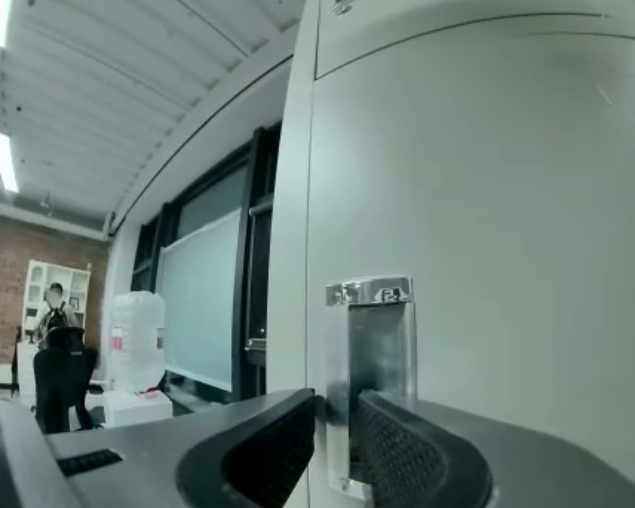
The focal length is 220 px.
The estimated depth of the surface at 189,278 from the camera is 1.816m.
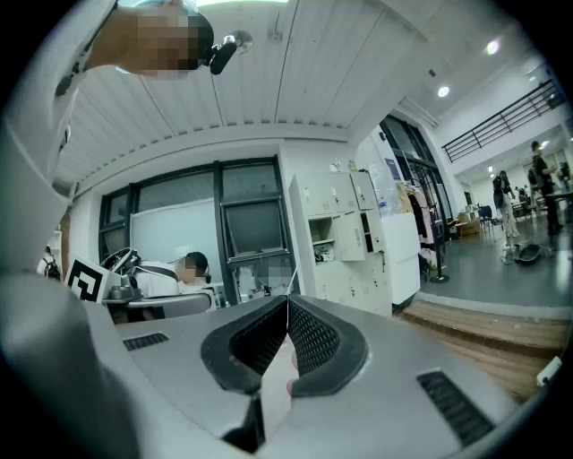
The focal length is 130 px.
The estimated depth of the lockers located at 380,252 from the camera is 1.264m.
